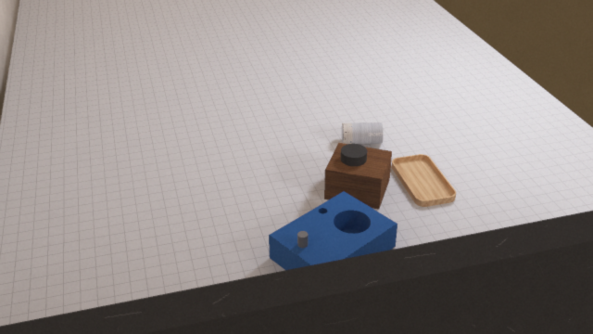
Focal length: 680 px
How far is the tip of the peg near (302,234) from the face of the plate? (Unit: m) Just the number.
0.016

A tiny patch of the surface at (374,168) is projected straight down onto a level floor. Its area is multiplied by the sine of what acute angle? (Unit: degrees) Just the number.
90

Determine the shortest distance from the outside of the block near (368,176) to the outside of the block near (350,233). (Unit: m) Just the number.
0.024

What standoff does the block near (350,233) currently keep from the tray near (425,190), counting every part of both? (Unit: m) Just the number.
0.088

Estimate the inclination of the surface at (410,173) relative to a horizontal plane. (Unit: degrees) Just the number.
0

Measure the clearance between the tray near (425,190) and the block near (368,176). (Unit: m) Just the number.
0.014

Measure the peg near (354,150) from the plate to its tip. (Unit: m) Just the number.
0.014

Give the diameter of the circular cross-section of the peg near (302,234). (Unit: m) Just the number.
0.012

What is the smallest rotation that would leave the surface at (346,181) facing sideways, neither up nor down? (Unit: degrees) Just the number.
0

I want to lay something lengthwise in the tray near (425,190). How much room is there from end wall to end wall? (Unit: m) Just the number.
0.106

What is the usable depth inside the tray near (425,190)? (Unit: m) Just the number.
0.008

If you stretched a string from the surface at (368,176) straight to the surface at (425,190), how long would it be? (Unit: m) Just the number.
0.104

